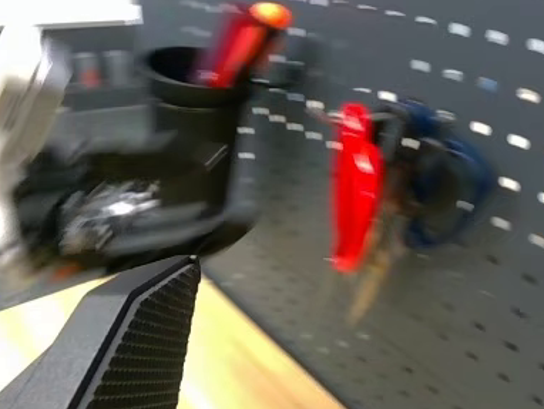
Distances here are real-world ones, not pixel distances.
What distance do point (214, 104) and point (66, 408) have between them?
0.32m

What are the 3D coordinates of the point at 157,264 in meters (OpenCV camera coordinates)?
(-0.019, 0.010, 0.097)

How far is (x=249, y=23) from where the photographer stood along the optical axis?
355 mm

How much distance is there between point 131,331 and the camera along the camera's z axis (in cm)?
7.6

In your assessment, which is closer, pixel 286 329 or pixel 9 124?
pixel 9 124

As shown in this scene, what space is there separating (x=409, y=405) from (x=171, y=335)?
0.35 meters

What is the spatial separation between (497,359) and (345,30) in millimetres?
214

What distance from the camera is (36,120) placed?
9.39 inches

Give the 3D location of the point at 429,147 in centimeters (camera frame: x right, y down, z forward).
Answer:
(7.8, -2.8, 27.2)

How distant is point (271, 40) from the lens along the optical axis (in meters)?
0.36

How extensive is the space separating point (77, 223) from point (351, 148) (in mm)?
130

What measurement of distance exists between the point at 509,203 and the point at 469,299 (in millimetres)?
69

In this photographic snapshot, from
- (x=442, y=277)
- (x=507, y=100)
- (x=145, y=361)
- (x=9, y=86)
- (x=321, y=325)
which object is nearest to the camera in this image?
(x=145, y=361)

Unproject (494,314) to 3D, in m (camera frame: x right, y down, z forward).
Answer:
(0.124, 0.061, 0.299)

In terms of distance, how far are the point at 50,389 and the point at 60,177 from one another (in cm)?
21.4

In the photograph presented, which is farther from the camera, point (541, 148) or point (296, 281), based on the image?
point (296, 281)

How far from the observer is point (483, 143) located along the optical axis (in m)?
0.27

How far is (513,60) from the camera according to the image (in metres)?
0.25

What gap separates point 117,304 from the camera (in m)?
0.08

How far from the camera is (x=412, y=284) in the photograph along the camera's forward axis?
0.35 meters

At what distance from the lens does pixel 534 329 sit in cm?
27.9

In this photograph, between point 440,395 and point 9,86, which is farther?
point 440,395

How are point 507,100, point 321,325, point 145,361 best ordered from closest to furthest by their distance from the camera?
point 145,361
point 507,100
point 321,325
